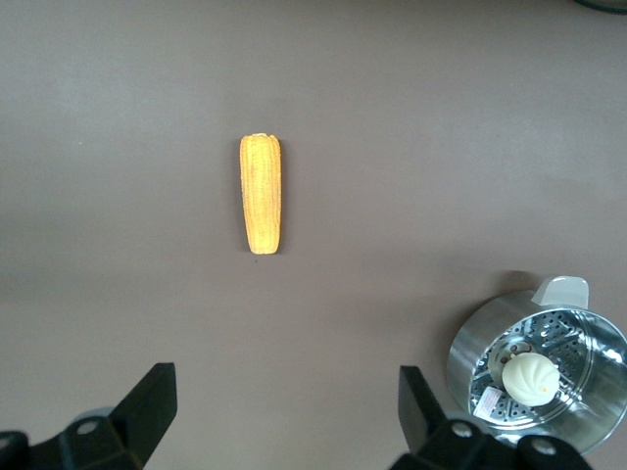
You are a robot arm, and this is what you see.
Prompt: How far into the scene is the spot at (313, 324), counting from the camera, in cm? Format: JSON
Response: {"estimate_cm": 55.8}

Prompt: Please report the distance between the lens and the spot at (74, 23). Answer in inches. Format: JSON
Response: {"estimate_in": 18.2}

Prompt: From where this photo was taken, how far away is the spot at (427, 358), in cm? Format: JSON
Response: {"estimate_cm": 58.1}

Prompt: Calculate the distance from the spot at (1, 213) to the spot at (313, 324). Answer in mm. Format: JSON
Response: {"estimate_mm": 450}

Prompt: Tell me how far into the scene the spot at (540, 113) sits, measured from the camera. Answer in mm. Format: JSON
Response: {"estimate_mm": 518}

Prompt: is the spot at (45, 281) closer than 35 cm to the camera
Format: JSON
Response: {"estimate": false}

